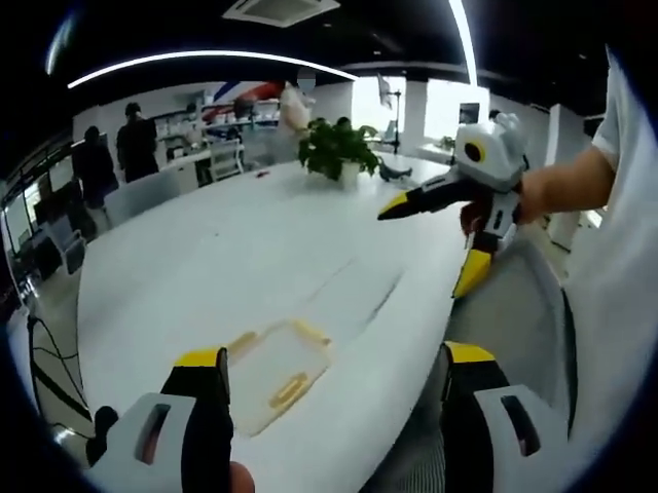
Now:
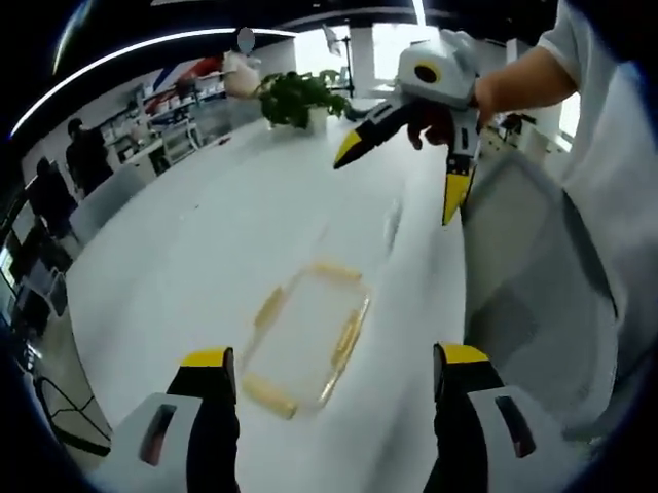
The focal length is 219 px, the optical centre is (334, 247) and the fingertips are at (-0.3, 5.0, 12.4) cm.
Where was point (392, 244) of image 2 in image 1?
[369, 322]
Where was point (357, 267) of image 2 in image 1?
[329, 333]
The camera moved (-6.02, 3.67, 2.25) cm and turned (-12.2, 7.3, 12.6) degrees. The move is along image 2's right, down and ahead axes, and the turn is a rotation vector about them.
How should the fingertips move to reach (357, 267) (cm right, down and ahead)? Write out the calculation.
Match in image 1: (329, 333)
Lens distortion: small
Corrected for the turn = (329, 333) rotated by (12.2, -7.3, -12.6) degrees = (315, 285)
Disparity in x = 315 - 357 = -42 px
Pixels from centre = 315 - 334 = -19 px
Depth = (focal length * move right - pixels from centre * move ahead) / disparity = (219 * (-6.02) - (-19) * 2.25) / (-42) = (-1318.38 - (-42.75)) / (-42) = -1275.63 / (-42) = 30.4 cm
Right of the camera = (x - centre x) * depth / focal length = (357 - 334) * 30.4 / 219 = 3.2 cm
Down from the camera = (y - centre y) * depth / focal length = (267 - 247) * 30.4 / 219 = 2.8 cm
From the fingertips = (right, down, depth) - fingertips = (3.2, 2.8, 30.4) - (-0.3, 5.0, 12.4) = (3.5, -2.2, 18.0) cm
Would closing now pinch that exact spot? no
